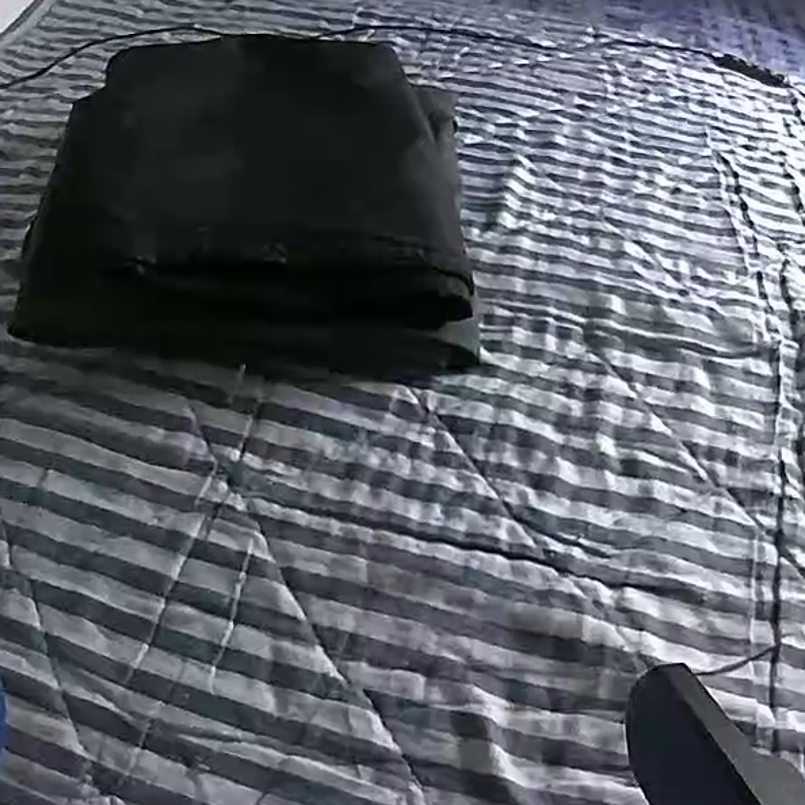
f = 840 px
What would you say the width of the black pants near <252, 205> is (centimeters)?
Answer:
23.7
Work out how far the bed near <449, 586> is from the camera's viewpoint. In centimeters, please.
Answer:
35.4
